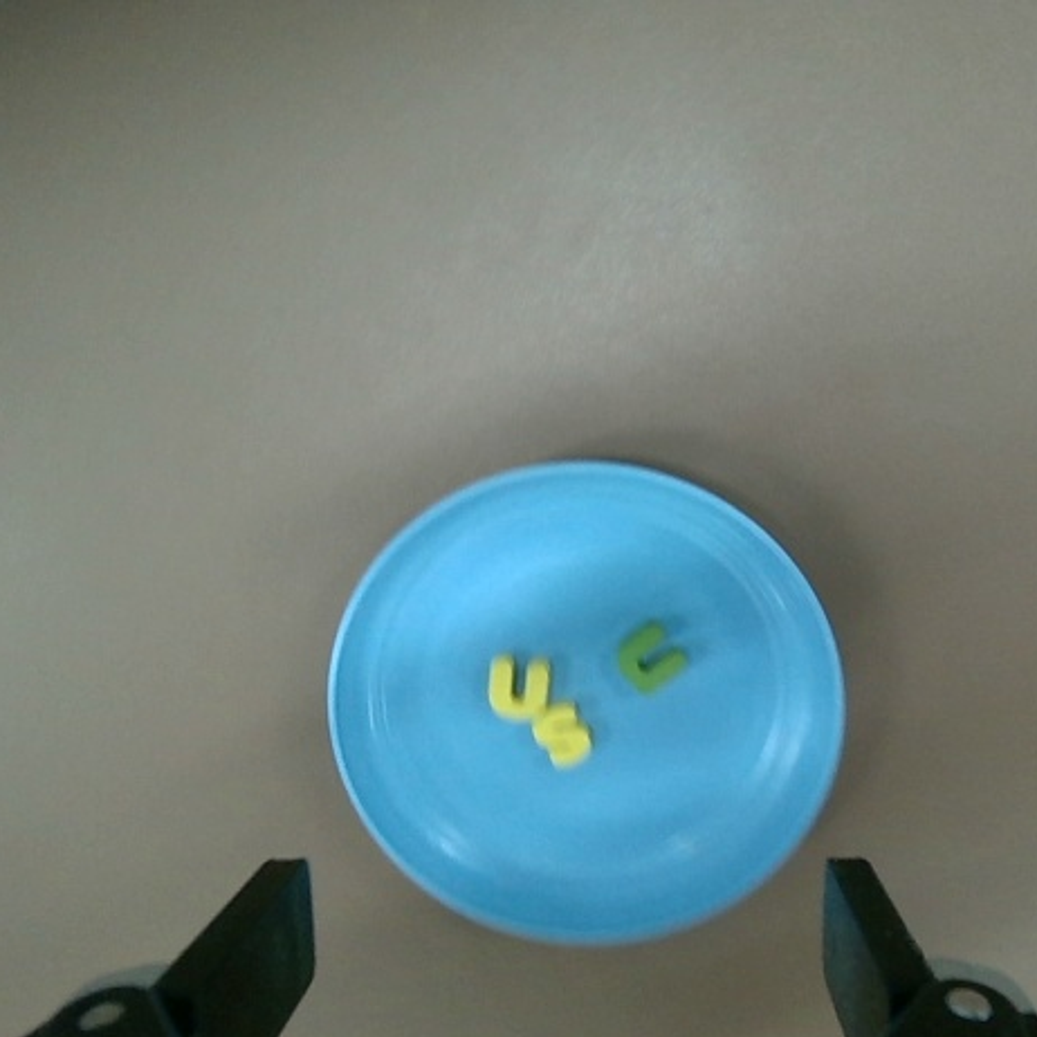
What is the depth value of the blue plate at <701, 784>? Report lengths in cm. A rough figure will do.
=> 36 cm.
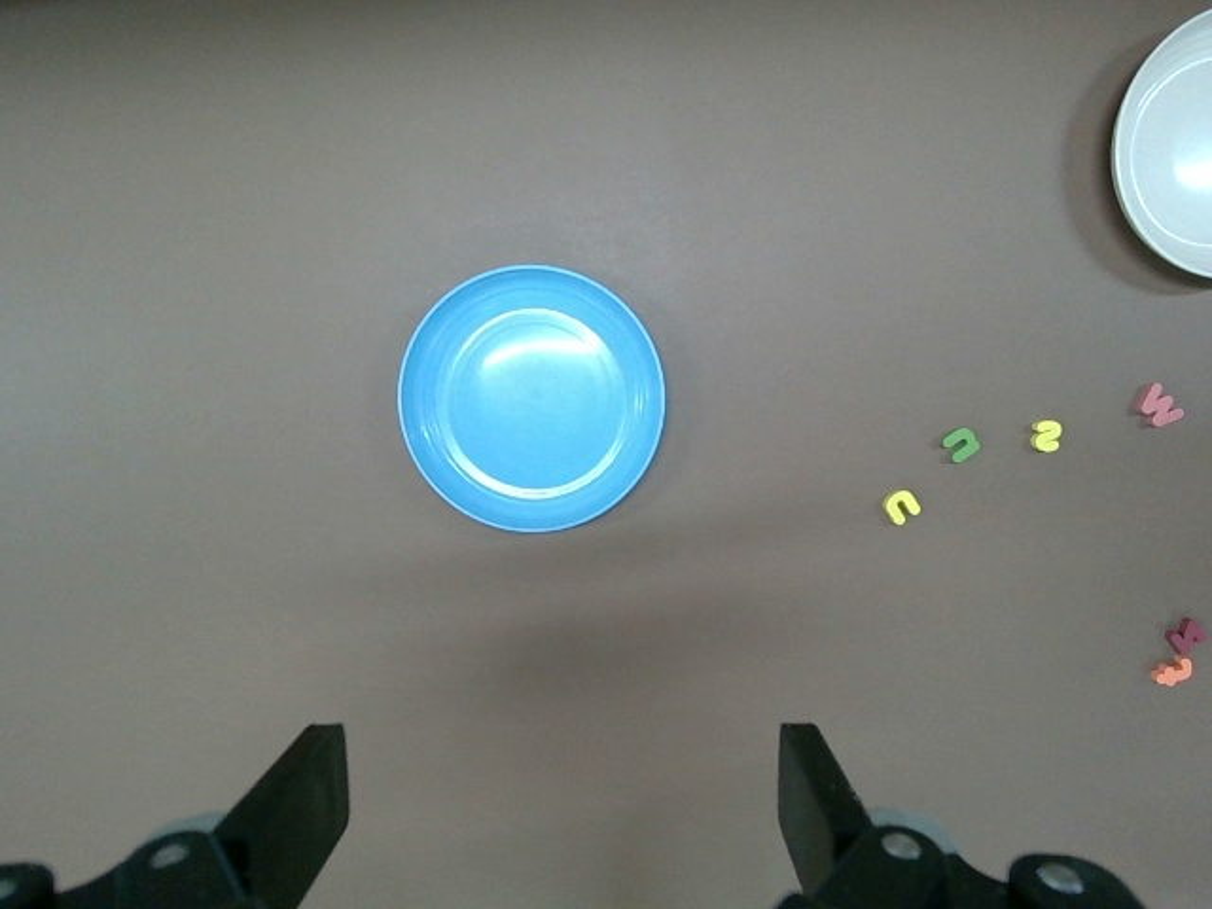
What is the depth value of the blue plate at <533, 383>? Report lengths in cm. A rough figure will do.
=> 56 cm.
